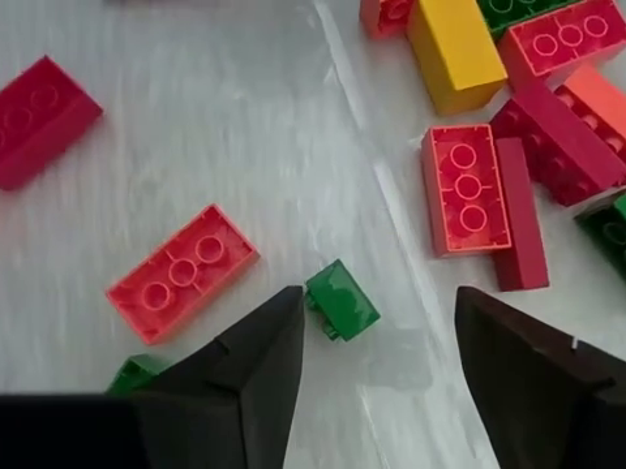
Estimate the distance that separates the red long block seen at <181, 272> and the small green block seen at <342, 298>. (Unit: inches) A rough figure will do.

3 inches

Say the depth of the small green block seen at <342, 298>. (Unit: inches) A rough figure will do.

7 inches

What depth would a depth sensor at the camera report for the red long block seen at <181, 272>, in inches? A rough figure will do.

8 inches

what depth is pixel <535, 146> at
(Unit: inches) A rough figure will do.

8 inches

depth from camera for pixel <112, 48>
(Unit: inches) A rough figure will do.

10 inches

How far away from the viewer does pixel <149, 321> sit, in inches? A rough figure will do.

8 inches

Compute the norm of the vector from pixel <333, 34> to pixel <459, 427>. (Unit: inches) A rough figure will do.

9 inches

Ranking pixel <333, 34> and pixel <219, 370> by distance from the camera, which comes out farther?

Pixel <333, 34>

